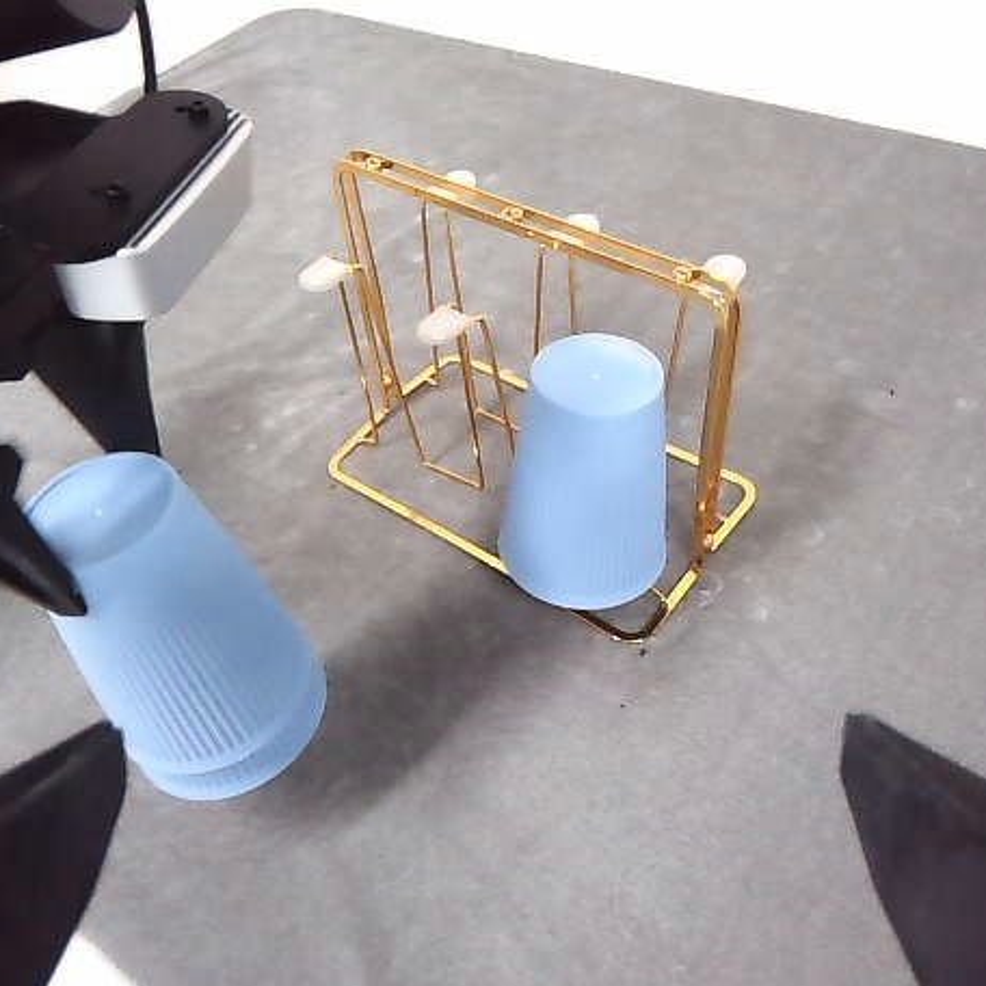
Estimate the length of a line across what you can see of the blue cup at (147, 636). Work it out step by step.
Actual size ≈ 6.9 cm
Edge pixels: (82, 674), (256, 573)
Size in the image = √((256 − 82)² + (674 − 573)²) = 201 px
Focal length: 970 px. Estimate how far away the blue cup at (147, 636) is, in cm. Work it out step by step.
Distance = focal length × actual size ÷ size in the image = 970 × 6.9 ÷ 201 = 33.3 cm
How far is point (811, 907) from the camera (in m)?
0.396
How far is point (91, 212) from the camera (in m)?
0.250
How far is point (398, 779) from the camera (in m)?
0.454
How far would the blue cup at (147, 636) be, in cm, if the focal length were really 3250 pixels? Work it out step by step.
Distance = focal length × actual size ÷ size in the image = 3250 × 6.9 ÷ 201 = 111.6 cm
